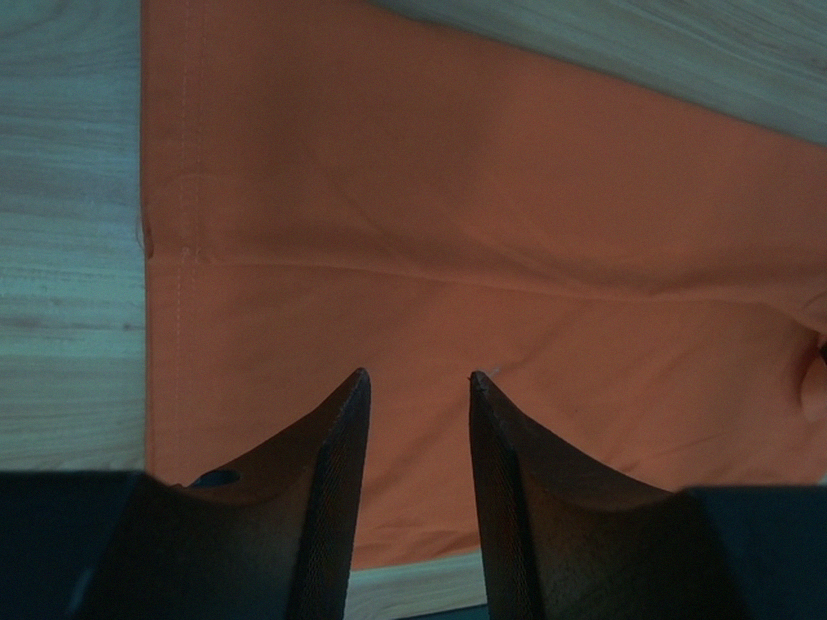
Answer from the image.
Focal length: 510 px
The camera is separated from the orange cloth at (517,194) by 256 mm.
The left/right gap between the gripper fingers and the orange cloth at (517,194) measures 49 mm to the right.
